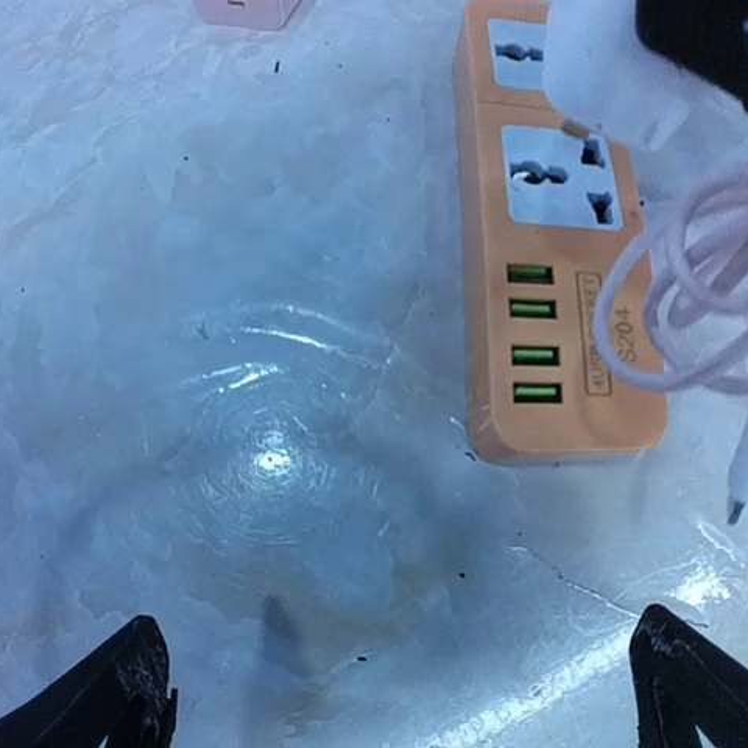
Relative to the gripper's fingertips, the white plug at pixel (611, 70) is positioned 3.6 centimetres right, 9.9 centimetres up and 3.1 centimetres forward.
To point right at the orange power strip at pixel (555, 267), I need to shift 4.2 centimetres right and 5.1 centimetres up.
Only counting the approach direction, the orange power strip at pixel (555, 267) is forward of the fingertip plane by 7.5 centimetres.
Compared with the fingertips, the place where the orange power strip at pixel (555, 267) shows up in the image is higher.
